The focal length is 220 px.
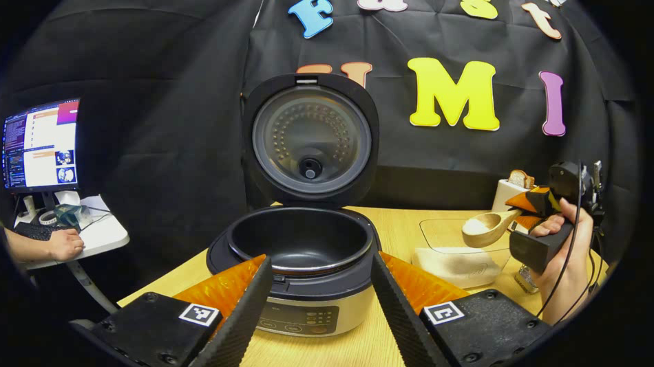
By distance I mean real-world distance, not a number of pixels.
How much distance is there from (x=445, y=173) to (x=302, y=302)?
0.69 metres

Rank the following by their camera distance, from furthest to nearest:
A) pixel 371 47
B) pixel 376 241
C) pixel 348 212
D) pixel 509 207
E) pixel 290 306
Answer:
pixel 371 47 → pixel 509 207 → pixel 348 212 → pixel 376 241 → pixel 290 306

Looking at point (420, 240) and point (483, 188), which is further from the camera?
point (483, 188)

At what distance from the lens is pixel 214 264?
0.641 ft

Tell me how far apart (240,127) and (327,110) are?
28.39 inches

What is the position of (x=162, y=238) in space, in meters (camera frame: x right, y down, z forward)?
(-0.680, 0.280, 0.693)

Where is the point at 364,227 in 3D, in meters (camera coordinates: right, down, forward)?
(0.051, 0.069, 0.289)

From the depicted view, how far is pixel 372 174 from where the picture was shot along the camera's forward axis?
0.34 m

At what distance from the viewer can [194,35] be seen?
578 mm

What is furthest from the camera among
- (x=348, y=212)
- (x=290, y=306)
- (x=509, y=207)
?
(x=509, y=207)

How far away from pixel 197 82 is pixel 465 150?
3.503 feet

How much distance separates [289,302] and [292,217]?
0.20 meters

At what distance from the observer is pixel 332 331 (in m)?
0.19

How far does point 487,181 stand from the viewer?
0.64 m

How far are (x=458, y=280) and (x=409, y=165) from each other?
51.2 centimetres

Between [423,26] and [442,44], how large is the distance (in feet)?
0.37

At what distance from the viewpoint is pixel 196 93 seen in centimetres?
69.6

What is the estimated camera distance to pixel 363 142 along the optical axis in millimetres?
321

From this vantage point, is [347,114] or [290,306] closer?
[290,306]

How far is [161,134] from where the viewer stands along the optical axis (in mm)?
634

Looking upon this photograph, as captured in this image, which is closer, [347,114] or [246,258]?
[246,258]

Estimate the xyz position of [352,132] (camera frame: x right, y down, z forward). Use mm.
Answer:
(39, -86, 315)

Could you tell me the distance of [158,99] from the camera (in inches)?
22.95
